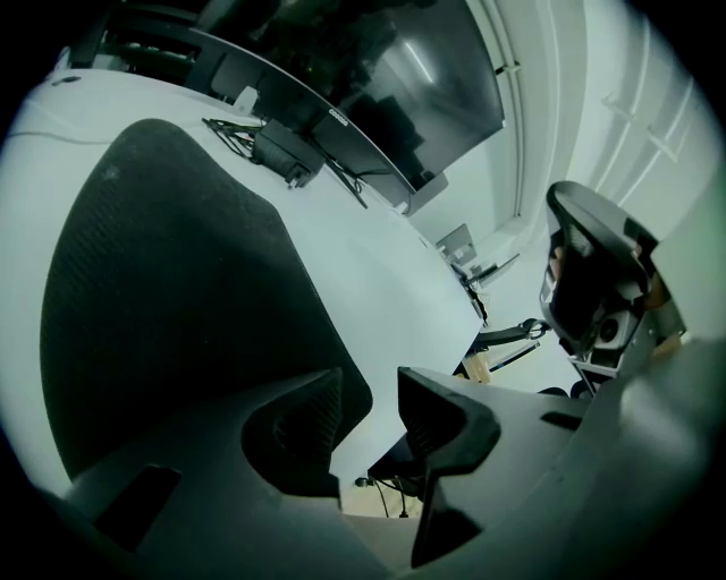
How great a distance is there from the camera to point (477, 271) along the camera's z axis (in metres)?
1.973

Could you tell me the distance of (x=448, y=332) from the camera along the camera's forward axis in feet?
1.182

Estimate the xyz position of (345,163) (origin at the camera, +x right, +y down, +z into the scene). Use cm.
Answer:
(-5.7, -36.4, 43.1)

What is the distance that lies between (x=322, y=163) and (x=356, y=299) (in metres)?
0.178

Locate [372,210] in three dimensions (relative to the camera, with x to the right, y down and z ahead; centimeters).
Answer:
(2.0, -20.4, 42.2)

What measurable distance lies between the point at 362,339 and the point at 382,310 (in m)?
0.061

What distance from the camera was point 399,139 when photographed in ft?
0.994

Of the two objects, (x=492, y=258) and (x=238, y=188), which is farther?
(x=492, y=258)

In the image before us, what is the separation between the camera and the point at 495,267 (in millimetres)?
1045

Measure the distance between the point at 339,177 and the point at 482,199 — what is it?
145.3cm

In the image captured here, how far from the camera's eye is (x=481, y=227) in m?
1.598

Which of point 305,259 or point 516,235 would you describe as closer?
point 305,259

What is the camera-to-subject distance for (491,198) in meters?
1.213

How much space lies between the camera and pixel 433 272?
582mm

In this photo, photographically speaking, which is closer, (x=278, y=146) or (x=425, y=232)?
(x=278, y=146)

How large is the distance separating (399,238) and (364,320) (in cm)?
35.7

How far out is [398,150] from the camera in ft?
1.070

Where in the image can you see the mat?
[171,296]
